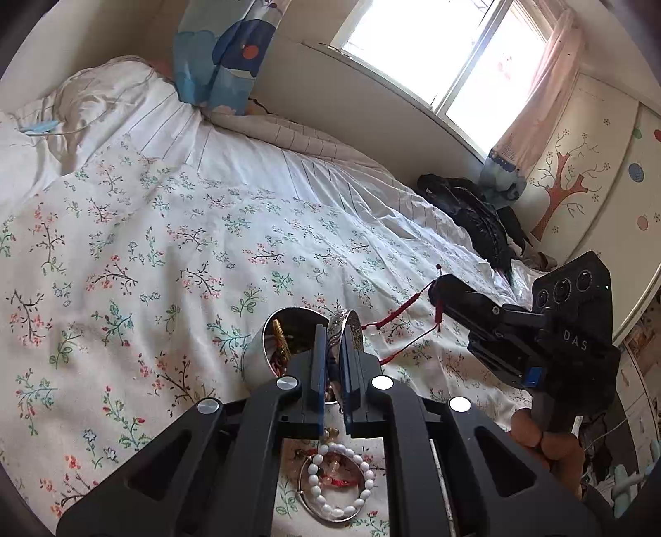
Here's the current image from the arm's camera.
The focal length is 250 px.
(1) In this picture, how far from the camera is the point at 195,222?
A) 138 cm B) 283 cm C) 33 cm D) 68 cm
Solution: C
(2) What's farther from the viewpoint: the point at 110,270 or the point at 217,93?
A) the point at 110,270 B) the point at 217,93
Solution: B
(3) Taking the point at 167,234 as the reference, how far behind it is the point at 377,153 in depth?
A) 232 cm B) 45 cm C) 135 cm D) 78 cm
Solution: D
(4) How distant is the point at 167,234 from the point at 195,222?
A) 5 cm B) 7 cm
Solution: A
(5) Which of the point at 394,324 or the point at 437,145 is the shorter distance from the camera?
A) the point at 437,145 B) the point at 394,324
Solution: B
